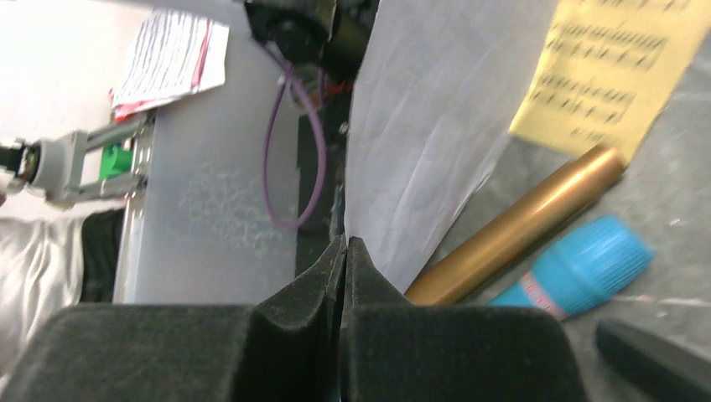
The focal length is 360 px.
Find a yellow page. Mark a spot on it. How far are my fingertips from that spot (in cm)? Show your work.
Where the fingertips would meet: pixel (348, 245), depth ≈ 14.9 cm
Yellow page: pixel (623, 43), depth ≈ 25.9 cm
Forward = object depth - fingertip depth = 25.9 - 14.9 = 11.0 cm
Right of the fingertips ≈ 19.4 cm
Down from the fingertips ≈ -13.1 cm
Distance = √(forward² + right² + down²) = √(11.0² + 19.4² + (-13.1)²) = 25.9 cm
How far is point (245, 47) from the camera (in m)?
0.54
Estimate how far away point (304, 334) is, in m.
0.05
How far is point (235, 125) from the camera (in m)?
0.52
